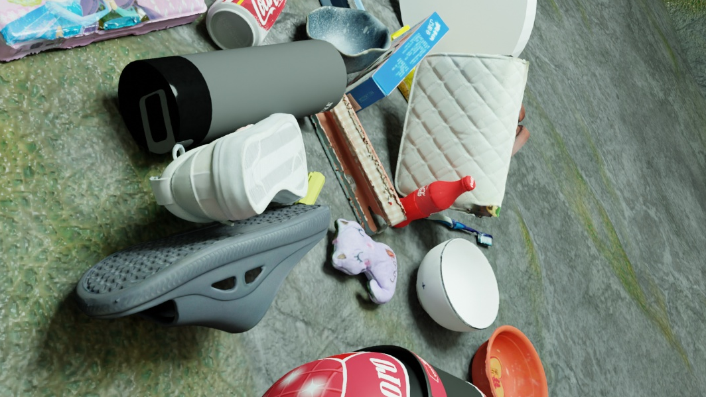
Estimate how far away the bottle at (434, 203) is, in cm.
72.7
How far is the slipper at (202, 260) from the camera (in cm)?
51.8
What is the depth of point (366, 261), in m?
0.66
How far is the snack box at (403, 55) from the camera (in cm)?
76.6
